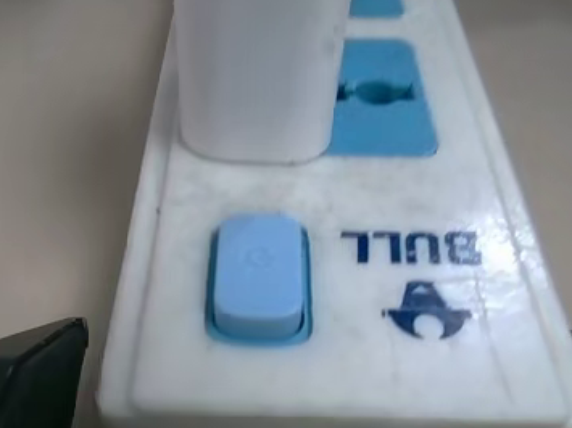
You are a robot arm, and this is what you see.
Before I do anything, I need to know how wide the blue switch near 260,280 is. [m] 0.013 metres
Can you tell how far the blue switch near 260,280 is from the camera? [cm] 7.9 centimetres
